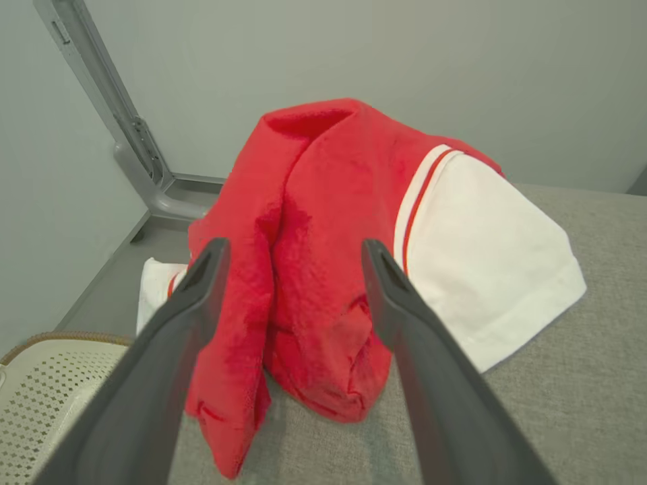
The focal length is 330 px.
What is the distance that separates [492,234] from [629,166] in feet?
1.61

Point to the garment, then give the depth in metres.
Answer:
[326, 269], 0.160 metres

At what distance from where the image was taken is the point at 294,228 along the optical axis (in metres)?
0.17

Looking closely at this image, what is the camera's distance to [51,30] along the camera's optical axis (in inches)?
17.51

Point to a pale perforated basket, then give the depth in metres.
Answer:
(22,410), 0.458 metres

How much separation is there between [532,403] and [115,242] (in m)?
0.70

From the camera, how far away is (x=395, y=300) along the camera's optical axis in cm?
8.2

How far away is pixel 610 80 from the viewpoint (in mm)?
452

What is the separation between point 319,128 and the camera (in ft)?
0.68

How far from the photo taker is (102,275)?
621 millimetres

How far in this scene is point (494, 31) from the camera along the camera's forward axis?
0.44 metres

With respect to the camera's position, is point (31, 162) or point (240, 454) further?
point (31, 162)

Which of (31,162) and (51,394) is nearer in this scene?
(31,162)

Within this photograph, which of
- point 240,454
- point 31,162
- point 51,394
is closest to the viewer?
point 240,454

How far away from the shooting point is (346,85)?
541 mm

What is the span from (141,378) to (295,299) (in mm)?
103

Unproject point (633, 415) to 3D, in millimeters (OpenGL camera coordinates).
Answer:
(162, -91, -182)

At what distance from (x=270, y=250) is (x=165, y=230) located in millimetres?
677

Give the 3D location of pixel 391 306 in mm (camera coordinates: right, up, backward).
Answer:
(16, -15, -82)
